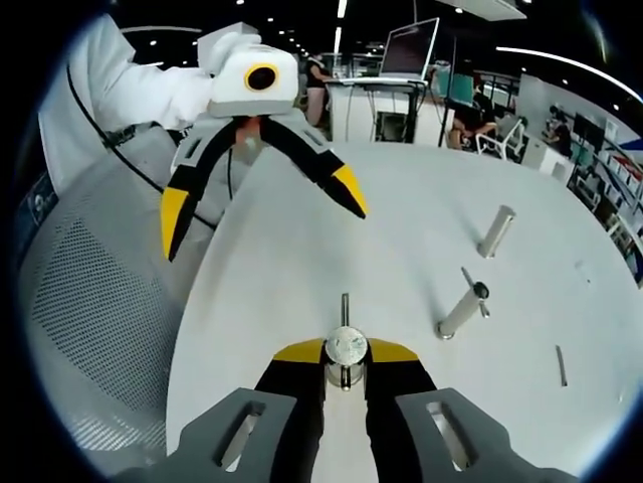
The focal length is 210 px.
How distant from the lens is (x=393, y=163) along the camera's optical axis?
1.252ft

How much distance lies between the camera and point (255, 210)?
0.272 metres

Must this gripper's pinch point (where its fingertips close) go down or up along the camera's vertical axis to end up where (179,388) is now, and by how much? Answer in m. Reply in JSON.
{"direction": "down", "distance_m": 0.053}

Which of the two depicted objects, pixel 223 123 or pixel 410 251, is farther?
pixel 410 251

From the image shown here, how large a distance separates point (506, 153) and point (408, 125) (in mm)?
1692

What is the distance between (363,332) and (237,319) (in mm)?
105

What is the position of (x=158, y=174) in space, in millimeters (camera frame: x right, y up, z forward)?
(-209, 85, 180)

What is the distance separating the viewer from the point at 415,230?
9.42 inches

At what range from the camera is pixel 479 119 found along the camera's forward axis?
142.7cm

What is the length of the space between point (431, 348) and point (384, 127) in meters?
2.565

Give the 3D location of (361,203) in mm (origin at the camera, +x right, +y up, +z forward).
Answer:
(23, 36, 179)

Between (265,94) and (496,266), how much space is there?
0.967ft

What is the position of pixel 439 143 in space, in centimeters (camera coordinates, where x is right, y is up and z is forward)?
(93.3, 90.8, 156.6)

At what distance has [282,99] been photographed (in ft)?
0.491

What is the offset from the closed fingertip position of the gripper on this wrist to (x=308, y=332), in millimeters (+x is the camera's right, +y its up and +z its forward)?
(-23, -5, 30)

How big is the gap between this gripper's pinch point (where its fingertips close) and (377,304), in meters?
0.059

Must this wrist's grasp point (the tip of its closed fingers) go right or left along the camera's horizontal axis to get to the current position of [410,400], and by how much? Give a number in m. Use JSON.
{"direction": "right", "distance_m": 0.020}

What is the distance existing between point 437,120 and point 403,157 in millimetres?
1737

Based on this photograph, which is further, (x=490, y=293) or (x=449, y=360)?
(x=490, y=293)

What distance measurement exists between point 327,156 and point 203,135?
0.110 metres

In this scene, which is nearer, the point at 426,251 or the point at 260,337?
the point at 260,337

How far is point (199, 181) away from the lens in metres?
0.130

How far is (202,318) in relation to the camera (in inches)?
6.24

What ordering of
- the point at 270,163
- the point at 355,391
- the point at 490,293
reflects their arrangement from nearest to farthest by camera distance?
the point at 355,391, the point at 490,293, the point at 270,163

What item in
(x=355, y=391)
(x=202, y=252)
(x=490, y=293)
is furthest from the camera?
(x=202, y=252)

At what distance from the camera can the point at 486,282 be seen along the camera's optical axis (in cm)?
18.2

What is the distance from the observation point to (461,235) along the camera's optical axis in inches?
9.18
